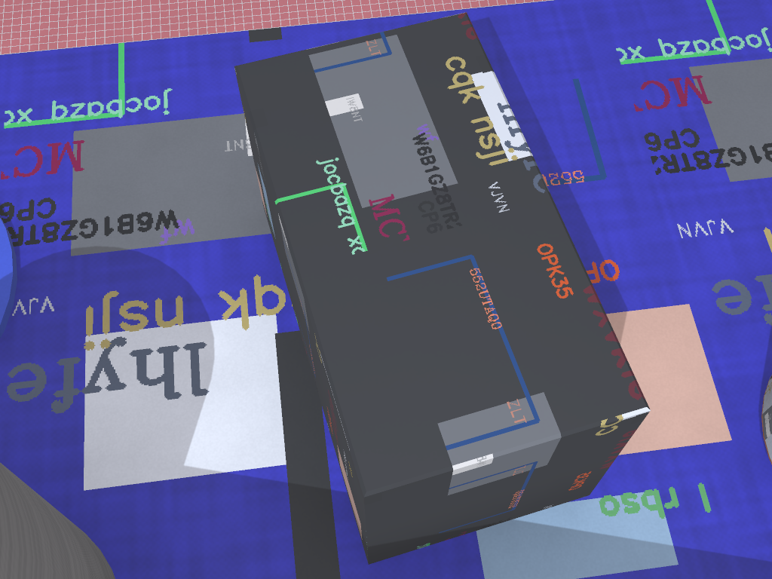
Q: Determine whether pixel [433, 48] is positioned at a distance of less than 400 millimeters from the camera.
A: yep
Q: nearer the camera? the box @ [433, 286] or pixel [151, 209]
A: the box @ [433, 286]
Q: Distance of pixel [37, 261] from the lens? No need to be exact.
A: 312 millimeters
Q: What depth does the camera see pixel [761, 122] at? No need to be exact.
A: 339 millimeters
